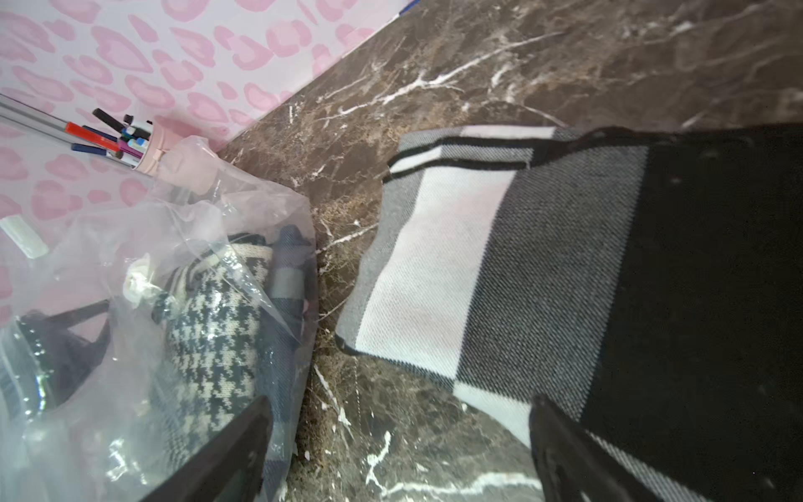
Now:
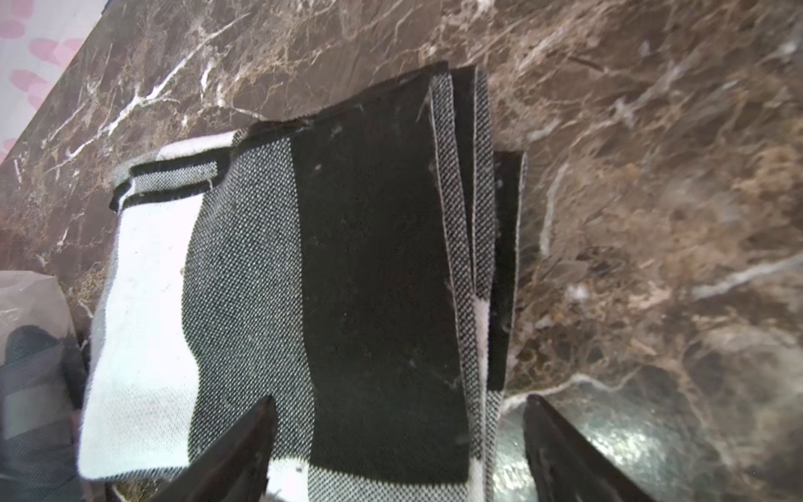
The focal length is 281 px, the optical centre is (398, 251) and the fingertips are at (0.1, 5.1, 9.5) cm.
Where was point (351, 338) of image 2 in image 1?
[676, 340]
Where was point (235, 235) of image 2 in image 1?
[566, 211]
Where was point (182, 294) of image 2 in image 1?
[487, 241]
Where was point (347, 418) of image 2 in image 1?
[635, 406]
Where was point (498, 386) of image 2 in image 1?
out of view
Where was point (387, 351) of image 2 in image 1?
[725, 365]
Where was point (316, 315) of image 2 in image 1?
[632, 306]
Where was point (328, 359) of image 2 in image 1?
[634, 348]
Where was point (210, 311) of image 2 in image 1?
[512, 264]
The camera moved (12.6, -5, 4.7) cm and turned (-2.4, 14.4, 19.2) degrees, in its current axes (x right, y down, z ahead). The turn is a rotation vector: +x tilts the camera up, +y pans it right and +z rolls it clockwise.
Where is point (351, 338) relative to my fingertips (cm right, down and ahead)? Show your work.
In image 1: (676, 340)
Lens distortion: small
Without the rotation = (676, 340) rotated by (2.4, -14.4, -19.2) degrees = (571, 245)
Parallax in x = 571 - 351 = 220 px
Pixels from centre = 571 - 398 = 173 px
Depth = (focal length * move right - pixels from centre * move ahead) / parallax = (281 * 12.6 - 173 * 4.7) / 220 = (3540.6 - 813.1) / 220 = 2727.5 / 220 = 12.4 cm
Right of the camera ~ -2.0 cm
Down from the camera ~ 3.6 cm
From the fingertips = (right, down, depth) - fingertips = (-2.0, 3.6, 12.4) - (0.1, 5.1, 9.5) = (-2.1, -1.5, 2.9) cm
Would closing now pinch that exact spot? no
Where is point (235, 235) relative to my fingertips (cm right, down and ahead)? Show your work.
In image 1: (566, 211)
Lens distortion: small
Without the rotation = (566, 211) rotated by (2.4, -14.4, -19.2) degrees = (462, 166)
Parallax in x = 462 - 235 = 227 px
Pixels from centre = 462 - 398 = 64 px
Depth = (focal length * move right - pixels from centre * move ahead) / parallax = (281 * 12.6 - 64 * 4.7) / 227 = (3540.6 - 300.8) / 227 = 3239.8 / 227 = 14.3 cm
Right of the camera = (x - centre x) * depth / focal length = (235 - 398) * 14.3 / 281 = -8.3 cm
Down from the camera = (y - centre y) * depth / focal length = (235 - 251) * 14.3 / 281 = -0.8 cm
From the fingertips = (right, down, depth) - fingertips = (-8.3, -0.8, 14.3) - (0.1, 5.1, 9.5) = (-8.4, -5.9, 4.8) cm
Would closing now pinch that exact spot? no
